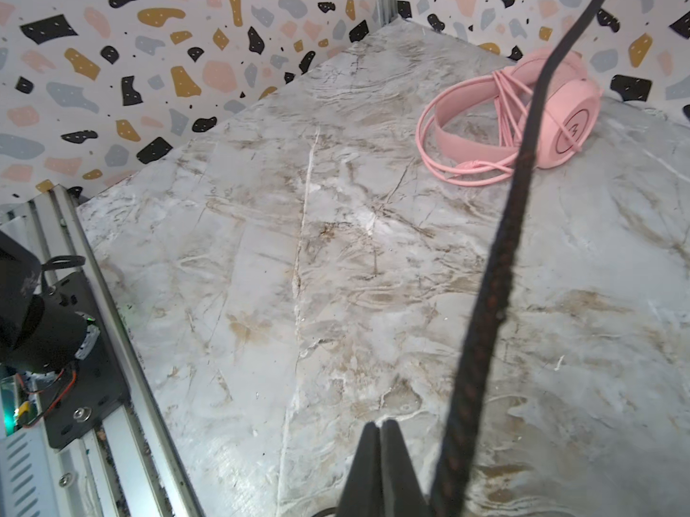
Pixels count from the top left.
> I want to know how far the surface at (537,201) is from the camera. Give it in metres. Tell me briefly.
The depth of the surface at (537,201) is 0.380 m.
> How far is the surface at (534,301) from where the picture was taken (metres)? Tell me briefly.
The distance between the lens and the surface at (534,301) is 0.317 m.
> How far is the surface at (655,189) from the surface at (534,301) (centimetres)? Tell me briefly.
The estimated distance from the surface at (534,301) to the surface at (655,189) is 22.6 cm.
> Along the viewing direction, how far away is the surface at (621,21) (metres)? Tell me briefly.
The surface at (621,21) has a depth from the camera of 0.421 m.
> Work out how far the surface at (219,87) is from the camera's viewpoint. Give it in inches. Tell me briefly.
Looking through the camera, the surface at (219,87) is about 25.3 in away.
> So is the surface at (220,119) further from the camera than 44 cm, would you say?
Yes
